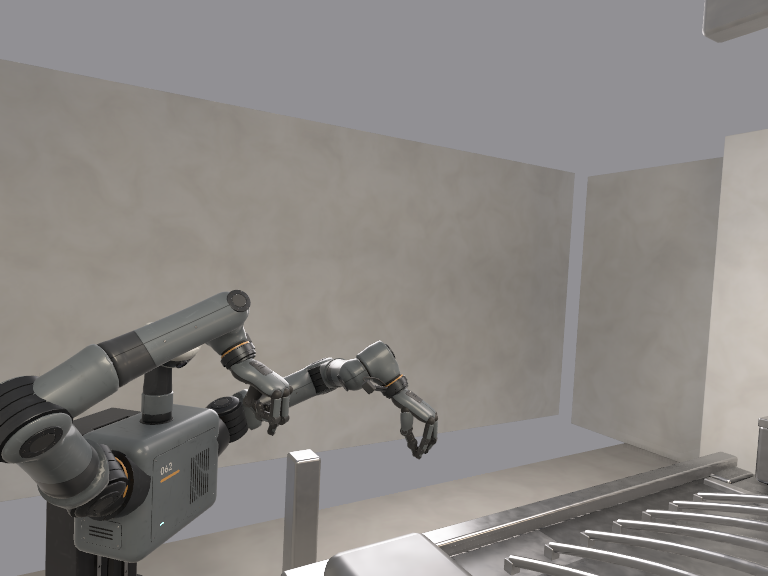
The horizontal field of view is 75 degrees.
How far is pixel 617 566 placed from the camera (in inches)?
73.55

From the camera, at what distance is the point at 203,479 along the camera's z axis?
1169 millimetres

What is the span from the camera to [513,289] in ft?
18.952

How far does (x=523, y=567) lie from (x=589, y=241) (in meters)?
4.742

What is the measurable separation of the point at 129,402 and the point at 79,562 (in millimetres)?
3066

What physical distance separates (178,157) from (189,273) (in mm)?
902

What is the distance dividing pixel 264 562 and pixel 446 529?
5.043 feet

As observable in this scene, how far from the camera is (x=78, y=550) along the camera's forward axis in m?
1.078

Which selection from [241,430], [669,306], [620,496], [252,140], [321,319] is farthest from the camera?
[669,306]

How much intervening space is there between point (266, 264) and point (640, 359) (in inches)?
153.26

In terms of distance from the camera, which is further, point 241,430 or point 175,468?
point 241,430

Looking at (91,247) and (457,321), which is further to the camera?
(457,321)

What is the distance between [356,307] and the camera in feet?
15.667

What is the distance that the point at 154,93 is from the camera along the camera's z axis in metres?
3.796

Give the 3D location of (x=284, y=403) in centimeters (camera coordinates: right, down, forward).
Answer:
(-18.2, 21.1, 92.2)

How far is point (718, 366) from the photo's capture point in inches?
155.00

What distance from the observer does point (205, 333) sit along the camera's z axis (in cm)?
83.5

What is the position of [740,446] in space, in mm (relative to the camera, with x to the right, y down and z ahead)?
(2679, 1191, 3794)

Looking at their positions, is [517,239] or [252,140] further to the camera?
[517,239]

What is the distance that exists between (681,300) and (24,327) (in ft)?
18.183

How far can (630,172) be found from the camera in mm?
5371

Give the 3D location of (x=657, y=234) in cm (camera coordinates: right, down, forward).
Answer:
(276.4, -54.1, 510.2)

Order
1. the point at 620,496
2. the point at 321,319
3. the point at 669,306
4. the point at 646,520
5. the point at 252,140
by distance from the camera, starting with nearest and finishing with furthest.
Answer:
the point at 646,520 < the point at 620,496 < the point at 252,140 < the point at 321,319 < the point at 669,306
